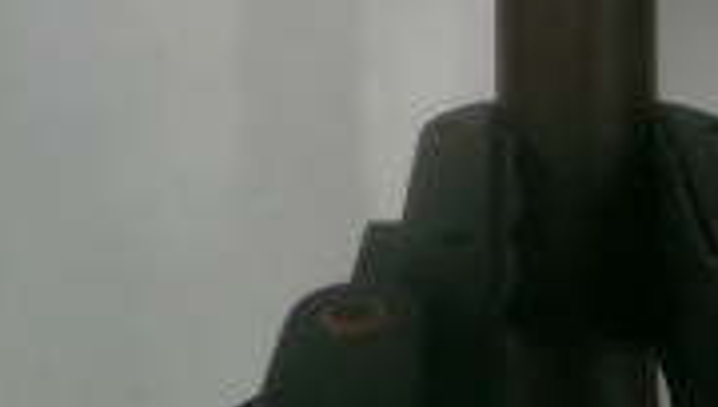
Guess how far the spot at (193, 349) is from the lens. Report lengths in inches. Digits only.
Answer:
6.6
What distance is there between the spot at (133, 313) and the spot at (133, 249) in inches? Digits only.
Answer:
0.5
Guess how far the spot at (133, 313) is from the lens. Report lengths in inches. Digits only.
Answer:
6.7
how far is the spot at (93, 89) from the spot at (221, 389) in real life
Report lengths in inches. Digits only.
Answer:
2.4
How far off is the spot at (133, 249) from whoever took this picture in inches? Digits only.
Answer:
6.7
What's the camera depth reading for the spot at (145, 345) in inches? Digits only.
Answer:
6.7
